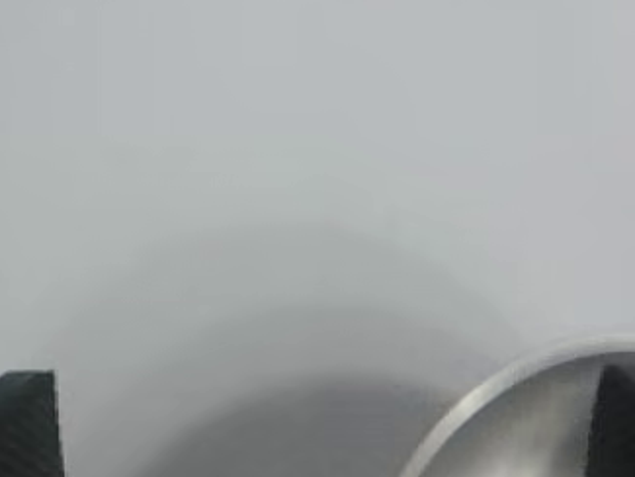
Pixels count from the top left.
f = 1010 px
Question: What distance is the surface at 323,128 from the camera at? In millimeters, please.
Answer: 425 millimeters

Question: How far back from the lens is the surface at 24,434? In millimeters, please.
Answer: 108 millimeters

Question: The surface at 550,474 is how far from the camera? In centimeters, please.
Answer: 35.8 centimeters

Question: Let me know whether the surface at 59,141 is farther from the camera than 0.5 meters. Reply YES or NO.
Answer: NO

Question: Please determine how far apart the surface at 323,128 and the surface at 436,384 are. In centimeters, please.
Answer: 11.7 centimeters

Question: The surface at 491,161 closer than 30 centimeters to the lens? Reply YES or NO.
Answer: NO

